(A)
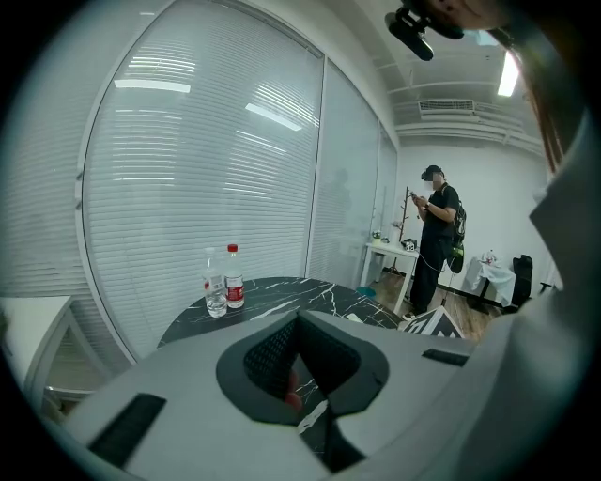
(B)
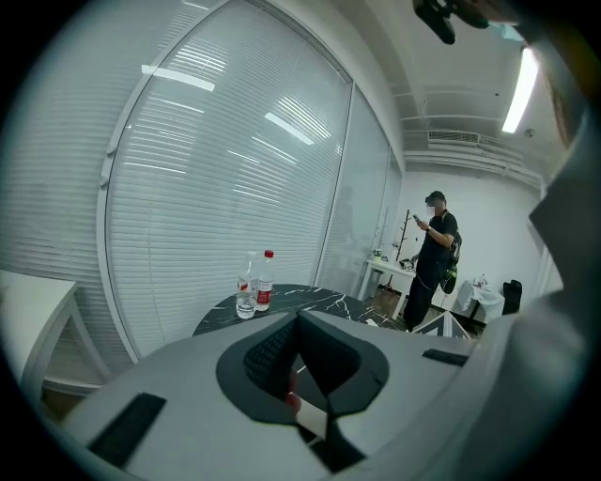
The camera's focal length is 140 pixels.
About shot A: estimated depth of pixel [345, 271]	137 cm.
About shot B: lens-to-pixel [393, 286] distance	253 cm.
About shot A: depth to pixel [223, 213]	55 cm.
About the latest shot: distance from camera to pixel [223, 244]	54 cm.
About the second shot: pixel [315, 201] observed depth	83 cm.
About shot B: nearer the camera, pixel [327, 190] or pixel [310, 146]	Pixel [310, 146].
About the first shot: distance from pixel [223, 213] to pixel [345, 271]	121 cm.
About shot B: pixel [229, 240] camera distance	55 cm.
